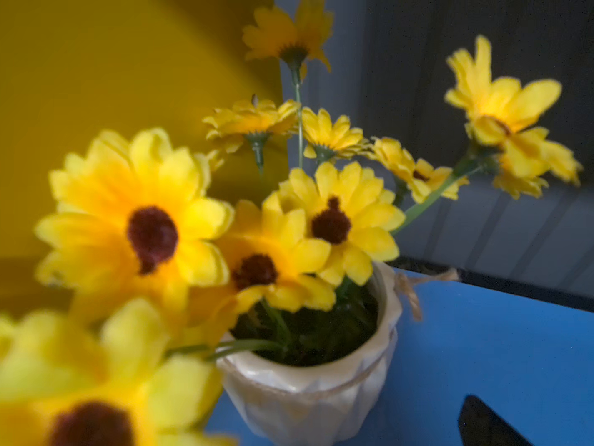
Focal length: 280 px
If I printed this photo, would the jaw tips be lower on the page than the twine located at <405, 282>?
Yes
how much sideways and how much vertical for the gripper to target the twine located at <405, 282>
Right by 4 centimeters; up by 2 centimeters
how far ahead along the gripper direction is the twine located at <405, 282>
4 centimeters
